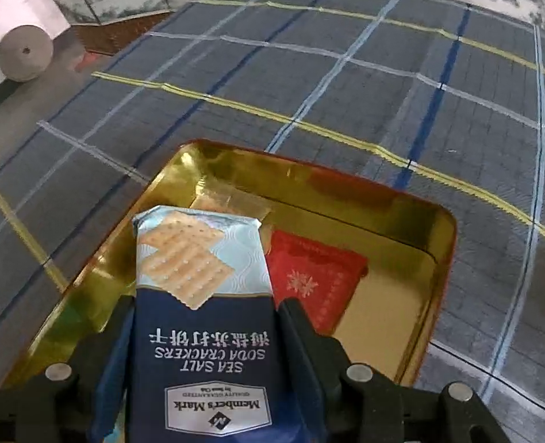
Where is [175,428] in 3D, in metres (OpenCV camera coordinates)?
(-0.024, 0.056, 0.081)

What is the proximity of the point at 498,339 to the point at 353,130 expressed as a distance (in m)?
0.184

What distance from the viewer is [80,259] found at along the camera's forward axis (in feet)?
0.800

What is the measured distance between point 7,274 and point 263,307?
0.269 metres

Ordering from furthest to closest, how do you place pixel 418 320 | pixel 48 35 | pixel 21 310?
1. pixel 48 35
2. pixel 21 310
3. pixel 418 320

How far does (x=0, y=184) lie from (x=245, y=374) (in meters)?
0.401

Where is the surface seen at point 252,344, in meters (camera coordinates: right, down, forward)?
(-0.005, 0.038, 0.104)

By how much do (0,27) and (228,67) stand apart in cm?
280.3

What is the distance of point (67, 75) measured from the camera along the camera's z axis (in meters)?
1.949

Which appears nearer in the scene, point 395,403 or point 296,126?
point 395,403

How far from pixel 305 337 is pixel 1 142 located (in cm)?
238.7

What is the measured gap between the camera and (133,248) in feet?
0.677

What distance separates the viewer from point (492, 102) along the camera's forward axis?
26.1cm

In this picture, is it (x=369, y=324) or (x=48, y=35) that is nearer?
(x=369, y=324)

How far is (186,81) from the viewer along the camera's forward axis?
357mm

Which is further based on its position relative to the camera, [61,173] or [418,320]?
[61,173]

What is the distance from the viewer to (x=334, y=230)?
220 mm

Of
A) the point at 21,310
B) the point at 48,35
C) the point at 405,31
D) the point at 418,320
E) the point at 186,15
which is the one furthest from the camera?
the point at 48,35

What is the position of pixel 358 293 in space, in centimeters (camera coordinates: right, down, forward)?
(5.0, 4.1, 19.6)

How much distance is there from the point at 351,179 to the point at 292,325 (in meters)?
0.102

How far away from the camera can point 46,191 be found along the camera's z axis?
300 millimetres

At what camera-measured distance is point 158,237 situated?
127mm

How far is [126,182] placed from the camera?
28.4 centimetres
